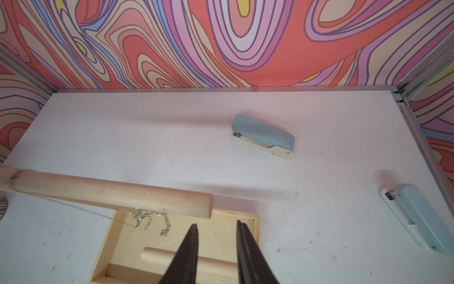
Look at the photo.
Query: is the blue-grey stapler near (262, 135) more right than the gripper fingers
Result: yes
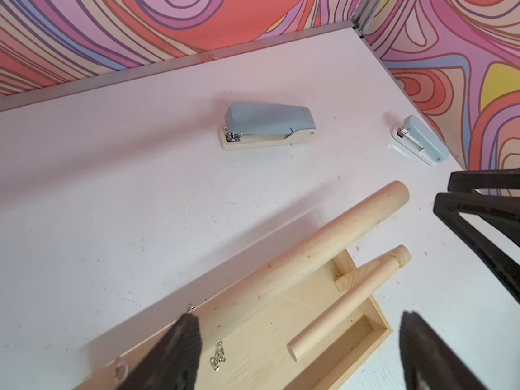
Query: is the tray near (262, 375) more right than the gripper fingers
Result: no
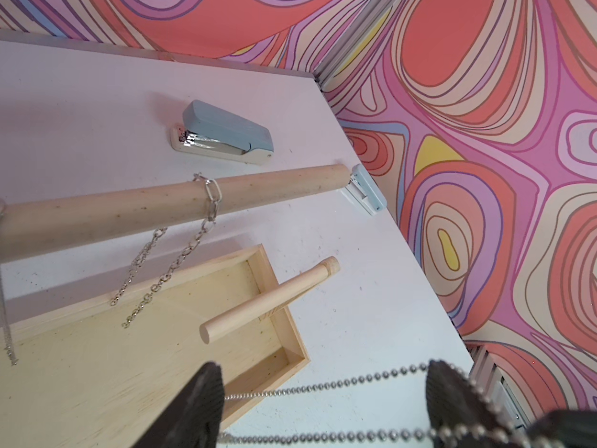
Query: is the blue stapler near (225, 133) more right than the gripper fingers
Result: no
